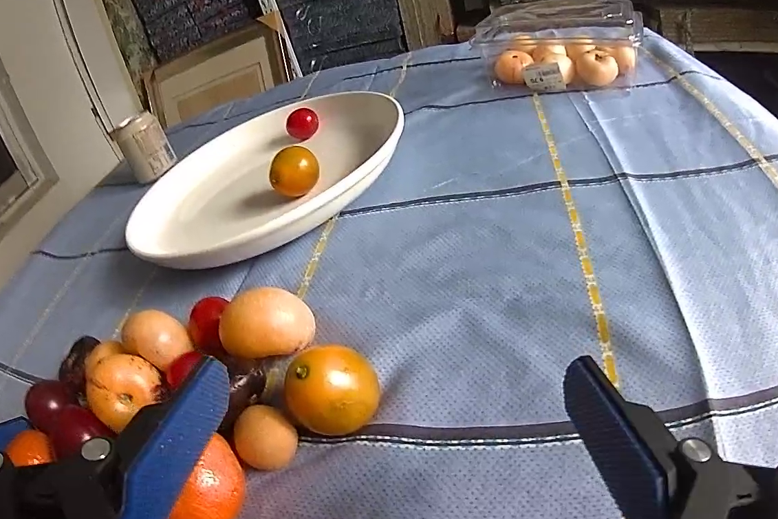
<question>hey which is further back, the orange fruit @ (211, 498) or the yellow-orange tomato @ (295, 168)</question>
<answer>The yellow-orange tomato</answer>
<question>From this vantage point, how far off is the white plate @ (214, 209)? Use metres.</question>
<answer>Roughly 0.357 m</answer>
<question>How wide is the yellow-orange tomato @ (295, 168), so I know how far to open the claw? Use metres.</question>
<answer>Roughly 0.037 m</answer>
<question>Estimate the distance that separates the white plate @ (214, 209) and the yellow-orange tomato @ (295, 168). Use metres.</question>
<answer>Roughly 0.108 m</answer>
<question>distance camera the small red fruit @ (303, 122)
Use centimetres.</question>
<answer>Roughly 40.0 cm</answer>
